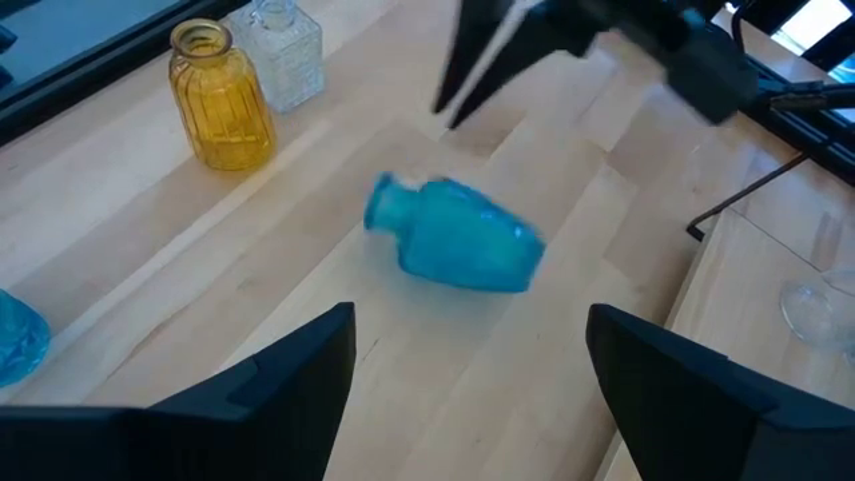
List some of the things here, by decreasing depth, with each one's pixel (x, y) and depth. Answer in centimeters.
- clear drinking glass: [820, 311], 37.2 cm
- clear glass bottle: [283, 44], 33.5 cm
- amber glass bottle: [226, 118], 30.8 cm
- blue glass bottle: [446, 231], 28.7 cm
- blue glass bottle: [24, 336], 26.0 cm

